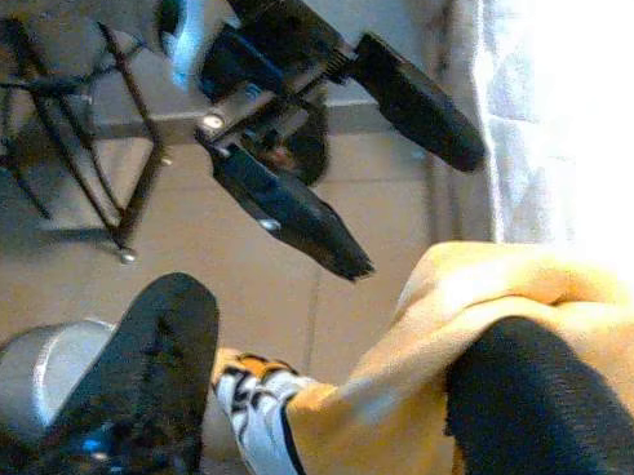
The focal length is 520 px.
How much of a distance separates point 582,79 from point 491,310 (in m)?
0.474

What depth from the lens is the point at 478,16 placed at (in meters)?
0.688

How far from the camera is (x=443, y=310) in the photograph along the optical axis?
89 mm

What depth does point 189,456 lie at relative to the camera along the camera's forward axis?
0.070 m

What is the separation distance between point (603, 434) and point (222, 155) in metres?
0.166

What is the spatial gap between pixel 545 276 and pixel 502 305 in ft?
0.046

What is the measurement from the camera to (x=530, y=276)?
9.6 centimetres

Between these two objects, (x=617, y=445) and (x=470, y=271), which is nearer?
(x=617, y=445)

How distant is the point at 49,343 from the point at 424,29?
106.4 cm

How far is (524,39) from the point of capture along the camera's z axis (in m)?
0.576

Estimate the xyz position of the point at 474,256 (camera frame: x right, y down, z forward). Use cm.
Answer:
(2.9, 0.4, 10.1)

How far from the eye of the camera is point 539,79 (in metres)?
0.525

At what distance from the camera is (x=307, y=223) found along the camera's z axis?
0.195 m

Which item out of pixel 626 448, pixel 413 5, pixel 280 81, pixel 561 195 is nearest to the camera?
pixel 626 448

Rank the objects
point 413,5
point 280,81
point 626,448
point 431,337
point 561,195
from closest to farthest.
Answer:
point 626,448 < point 431,337 < point 280,81 < point 561,195 < point 413,5

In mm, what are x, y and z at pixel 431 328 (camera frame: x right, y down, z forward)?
(19, 15, 89)

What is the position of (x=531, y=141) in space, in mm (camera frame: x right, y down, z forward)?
(193, -87, 492)

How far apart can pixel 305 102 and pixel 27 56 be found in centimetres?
96.2

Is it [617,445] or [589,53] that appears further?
[589,53]

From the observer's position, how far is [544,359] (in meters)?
0.075

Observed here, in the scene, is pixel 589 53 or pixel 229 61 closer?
pixel 229 61

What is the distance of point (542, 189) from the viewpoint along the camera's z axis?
45.5cm

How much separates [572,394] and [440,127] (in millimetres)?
182
